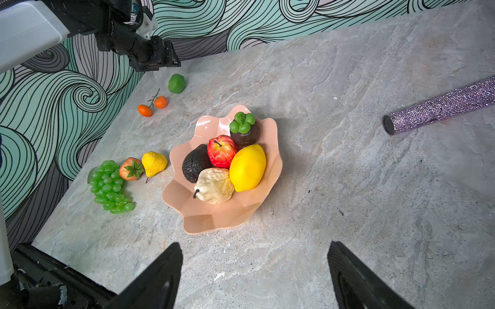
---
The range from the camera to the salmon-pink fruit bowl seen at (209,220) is 31 cm.
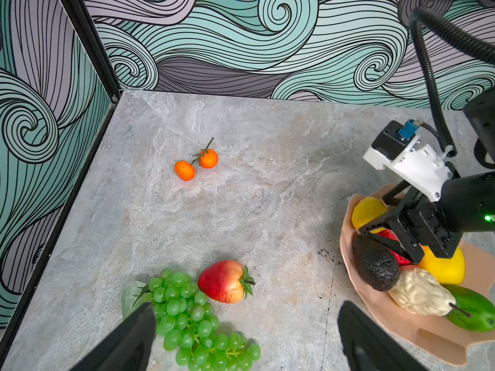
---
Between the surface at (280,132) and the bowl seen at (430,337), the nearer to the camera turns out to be the bowl seen at (430,337).
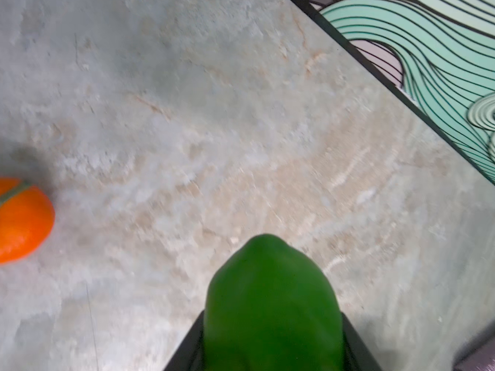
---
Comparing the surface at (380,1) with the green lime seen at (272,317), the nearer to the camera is the green lime seen at (272,317).
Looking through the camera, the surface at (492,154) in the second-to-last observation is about 18 cm away.
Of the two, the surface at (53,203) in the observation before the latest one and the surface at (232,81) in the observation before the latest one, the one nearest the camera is the surface at (53,203) in the observation before the latest one.
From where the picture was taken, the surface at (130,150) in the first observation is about 56 cm away.
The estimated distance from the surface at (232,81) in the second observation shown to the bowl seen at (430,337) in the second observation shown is 64 cm.
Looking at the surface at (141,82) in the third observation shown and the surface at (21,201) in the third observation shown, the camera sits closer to the surface at (21,201) in the third observation shown.
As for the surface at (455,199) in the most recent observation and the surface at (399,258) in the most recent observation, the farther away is the surface at (455,199) in the most recent observation.
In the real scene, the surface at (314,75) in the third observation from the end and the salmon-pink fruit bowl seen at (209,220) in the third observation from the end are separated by 40 cm, point to point.
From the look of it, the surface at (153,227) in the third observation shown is 20 cm from the camera.
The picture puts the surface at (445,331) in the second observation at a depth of 30 cm.
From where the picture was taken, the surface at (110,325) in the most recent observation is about 19 cm away.
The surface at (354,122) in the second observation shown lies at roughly 58 cm from the camera.
